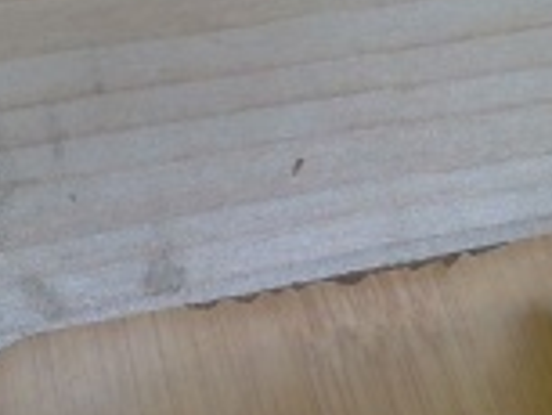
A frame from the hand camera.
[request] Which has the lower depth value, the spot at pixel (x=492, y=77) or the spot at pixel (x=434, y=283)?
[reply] spot at pixel (x=434, y=283)
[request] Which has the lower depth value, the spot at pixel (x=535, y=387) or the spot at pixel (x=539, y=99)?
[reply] spot at pixel (x=535, y=387)
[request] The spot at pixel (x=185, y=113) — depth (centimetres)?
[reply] 11.7
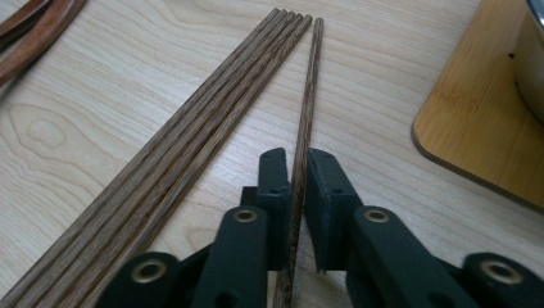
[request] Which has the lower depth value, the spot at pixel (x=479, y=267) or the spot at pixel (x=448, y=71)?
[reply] spot at pixel (x=479, y=267)
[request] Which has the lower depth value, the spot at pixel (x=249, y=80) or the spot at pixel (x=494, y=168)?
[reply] spot at pixel (x=494, y=168)
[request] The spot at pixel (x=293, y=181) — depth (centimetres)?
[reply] 9.7
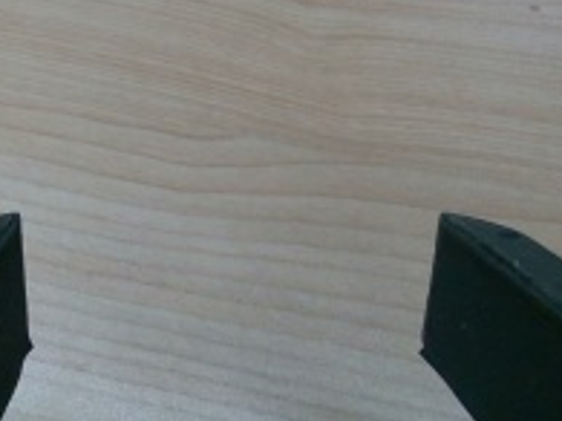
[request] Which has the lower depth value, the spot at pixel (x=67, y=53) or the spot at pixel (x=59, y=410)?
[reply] spot at pixel (x=59, y=410)
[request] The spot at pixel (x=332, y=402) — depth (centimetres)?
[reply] 14.2
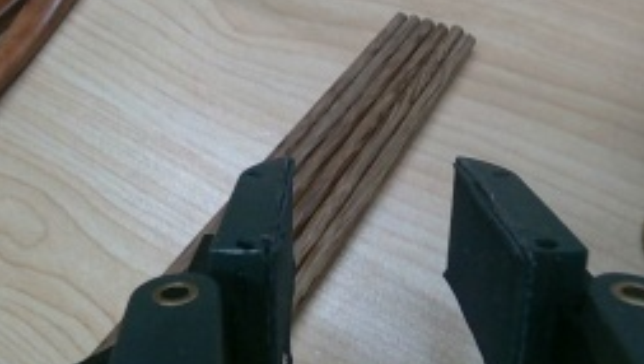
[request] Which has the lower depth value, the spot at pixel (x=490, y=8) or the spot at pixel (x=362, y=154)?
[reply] spot at pixel (x=362, y=154)
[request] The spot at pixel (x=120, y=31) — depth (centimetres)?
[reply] 20.3
